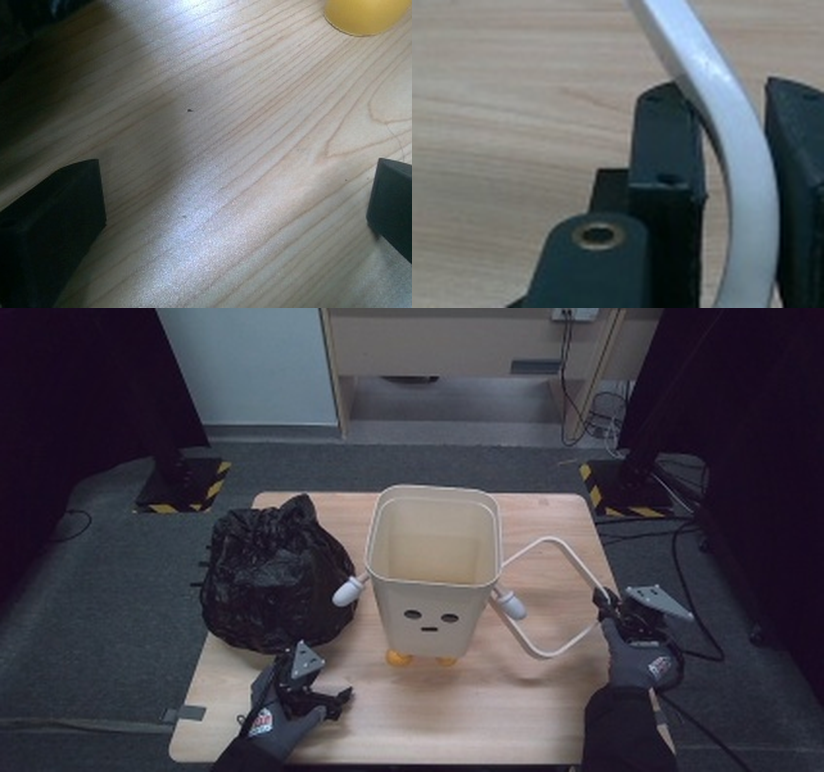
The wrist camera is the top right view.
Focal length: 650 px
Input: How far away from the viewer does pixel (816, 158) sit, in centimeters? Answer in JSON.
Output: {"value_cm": 7.9}
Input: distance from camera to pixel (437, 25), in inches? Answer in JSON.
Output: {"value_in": 11.7}
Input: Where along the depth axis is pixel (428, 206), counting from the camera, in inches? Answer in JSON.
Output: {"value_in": 9.0}
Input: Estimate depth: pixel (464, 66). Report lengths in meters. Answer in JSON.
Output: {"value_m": 0.276}
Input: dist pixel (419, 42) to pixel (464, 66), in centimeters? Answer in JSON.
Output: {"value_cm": 2.9}
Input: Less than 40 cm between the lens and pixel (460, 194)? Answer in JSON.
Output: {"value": true}
